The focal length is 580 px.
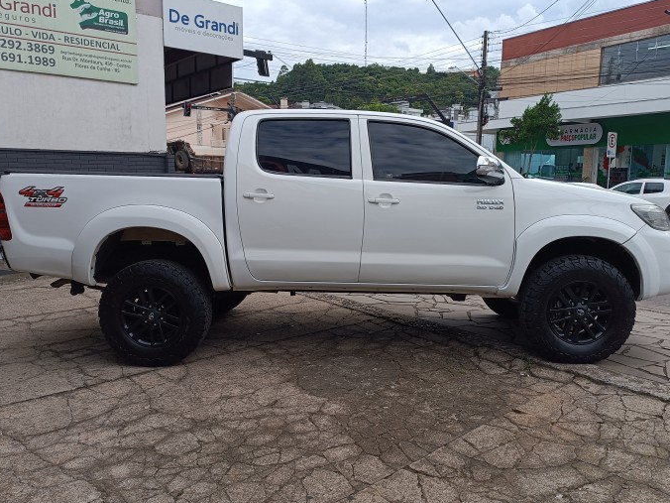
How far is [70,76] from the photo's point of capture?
9.20m

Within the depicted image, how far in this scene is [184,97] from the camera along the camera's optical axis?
17846 mm

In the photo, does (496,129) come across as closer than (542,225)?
No

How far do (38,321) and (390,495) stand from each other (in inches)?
182

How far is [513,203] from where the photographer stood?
4.38 m

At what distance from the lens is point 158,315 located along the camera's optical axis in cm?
449

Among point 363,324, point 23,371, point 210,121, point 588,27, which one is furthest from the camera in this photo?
point 210,121

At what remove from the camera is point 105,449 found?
10.6 ft

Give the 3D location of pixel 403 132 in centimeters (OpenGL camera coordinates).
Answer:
(54, 94, -454)

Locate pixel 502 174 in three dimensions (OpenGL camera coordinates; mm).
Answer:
(1268, 587, -4357)

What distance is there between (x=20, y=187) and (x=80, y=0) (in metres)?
5.92

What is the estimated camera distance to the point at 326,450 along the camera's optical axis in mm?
3188

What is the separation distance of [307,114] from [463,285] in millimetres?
1812

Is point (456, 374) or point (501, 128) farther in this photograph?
point (501, 128)

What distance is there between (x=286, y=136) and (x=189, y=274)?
1.31 meters

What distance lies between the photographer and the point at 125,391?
4068 mm

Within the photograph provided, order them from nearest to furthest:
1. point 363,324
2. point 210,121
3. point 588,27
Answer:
point 363,324 → point 588,27 → point 210,121

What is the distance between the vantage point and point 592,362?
14.7 ft

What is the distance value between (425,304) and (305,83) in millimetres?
35918

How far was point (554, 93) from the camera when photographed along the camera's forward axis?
97.6 ft

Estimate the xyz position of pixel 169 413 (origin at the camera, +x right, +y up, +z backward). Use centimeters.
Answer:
(-105, -103, -371)

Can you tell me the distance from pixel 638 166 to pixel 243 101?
32.3 m
